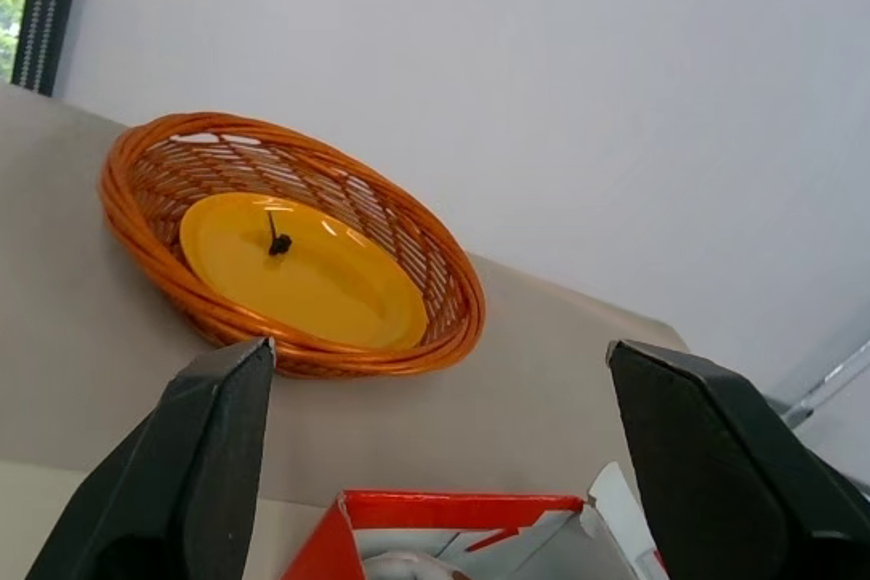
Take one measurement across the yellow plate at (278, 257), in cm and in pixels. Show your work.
Physical span ≈ 18.8 cm
Edge pixels: (185, 218), (427, 320)
Span in pixels = √((427 − 185)² + (320 − 218)²) = 263 px
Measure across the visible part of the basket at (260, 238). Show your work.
Physical span ≈ 26.4 cm
Edge pixels: (104, 168), (478, 337)
Span in pixels = √((478 − 104)² + (337 − 168)²) = 410 px
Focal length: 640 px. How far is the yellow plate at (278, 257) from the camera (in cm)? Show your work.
Distance from the camera = focal length × physical span ÷ span in pixels = 640 × 18.8 ÷ 263 = 45.7 cm
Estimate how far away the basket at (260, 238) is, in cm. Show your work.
Distance from the camera = focal length × physical span ÷ span in pixels = 640 × 26.4 ÷ 410 = 41.2 cm
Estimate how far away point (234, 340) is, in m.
0.352
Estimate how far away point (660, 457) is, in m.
0.087
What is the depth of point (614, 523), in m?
0.310
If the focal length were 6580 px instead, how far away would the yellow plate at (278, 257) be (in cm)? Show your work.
Distance from the camera = focal length × physical span ÷ span in pixels = 6580 × 18.8 ÷ 263 = 470.4 cm
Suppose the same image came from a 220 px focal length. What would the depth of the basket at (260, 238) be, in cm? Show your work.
Distance from the camera = focal length × physical span ÷ span in pixels = 220 × 26.4 ÷ 410 = 14.2 cm
